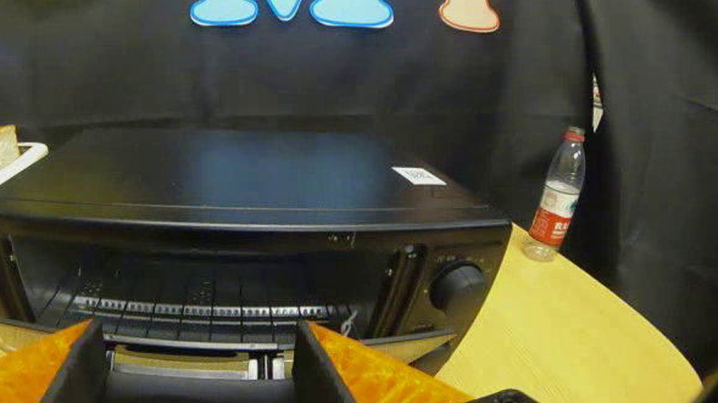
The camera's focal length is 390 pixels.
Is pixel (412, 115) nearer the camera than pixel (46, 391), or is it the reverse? pixel (46, 391)
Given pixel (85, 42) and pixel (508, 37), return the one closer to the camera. pixel (85, 42)
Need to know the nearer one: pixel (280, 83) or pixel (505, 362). pixel (505, 362)
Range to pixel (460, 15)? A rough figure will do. 648 millimetres
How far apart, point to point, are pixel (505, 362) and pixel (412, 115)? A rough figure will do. 505 millimetres
